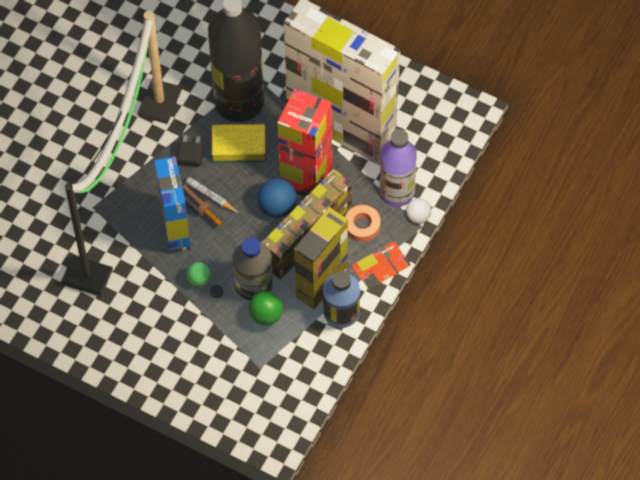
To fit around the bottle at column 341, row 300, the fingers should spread 0.06 m.
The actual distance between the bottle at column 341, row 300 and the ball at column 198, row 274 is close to 0.26 m.
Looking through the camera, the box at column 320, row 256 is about 4.00 m away.
